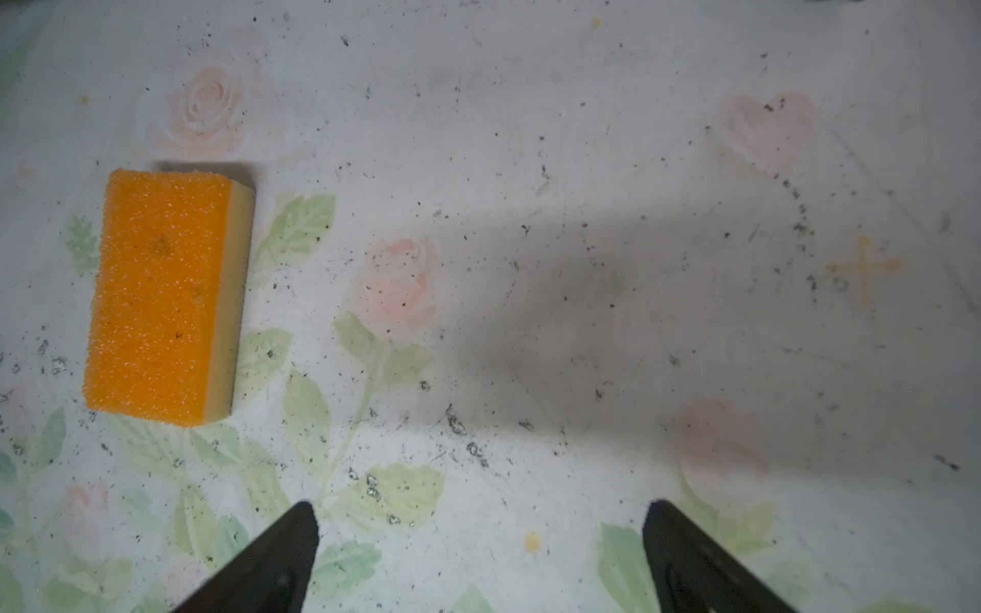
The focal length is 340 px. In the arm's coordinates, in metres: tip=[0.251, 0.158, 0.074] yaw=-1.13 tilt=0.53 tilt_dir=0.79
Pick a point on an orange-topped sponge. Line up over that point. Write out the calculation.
Orange-topped sponge: pixel (175, 218)
Spot straight below the gripper: (505, 444)
Error right in the image ≈ -0.162 m
Error up in the image ≈ 0.104 m
Image right, in the arm's axes = (cos(yaw), sin(yaw)) = (cos(-1.13), sin(-1.13)) = (0.427, -0.904)
Image up, in the arm's axes = (-sin(yaw), cos(yaw)) = (0.904, 0.427)
Move = error right · image right + error up · image up = -0.162 · (0.427, -0.904) + 0.104 · (0.904, 0.427) = (0.025, 0.191) m
New position = tip + move = (0.251, 0.158) + (0.025, 0.191) = (0.276, 0.349) m
Length of the move = √(0.025² + 0.191²) = 0.193 m
Already lined up (within 0.02 m)? 0.193 ≥ 0.02, so no
